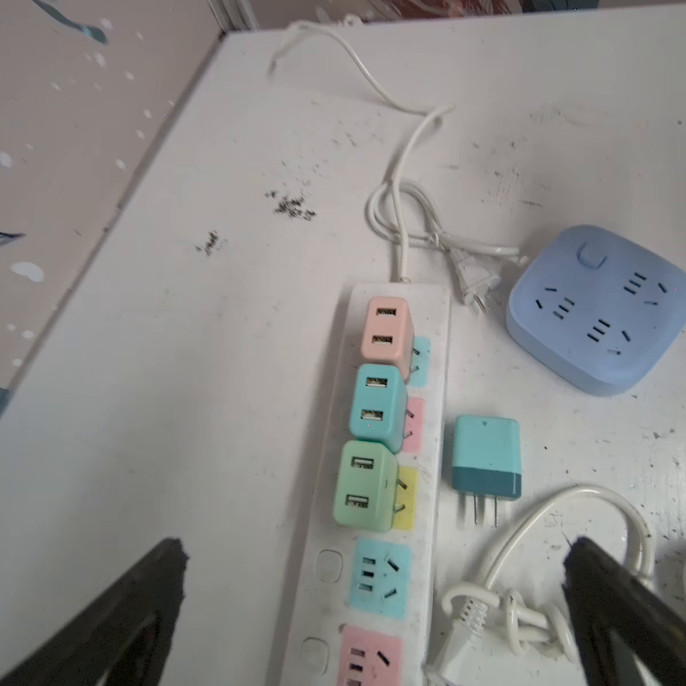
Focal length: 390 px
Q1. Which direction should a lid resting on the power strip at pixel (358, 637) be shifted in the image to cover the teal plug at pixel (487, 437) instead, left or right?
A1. right

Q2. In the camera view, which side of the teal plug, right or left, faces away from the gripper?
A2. right

